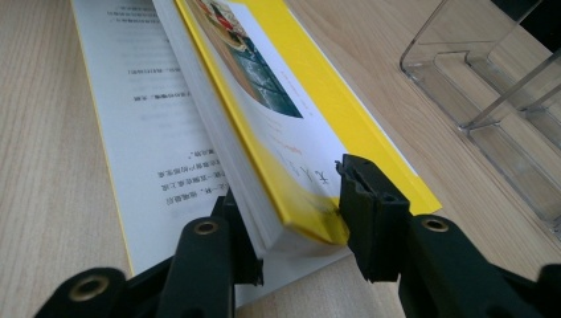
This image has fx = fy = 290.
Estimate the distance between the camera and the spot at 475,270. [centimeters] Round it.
Around 5 centimetres

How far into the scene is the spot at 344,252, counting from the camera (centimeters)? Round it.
Around 13 centimetres

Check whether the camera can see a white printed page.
Yep

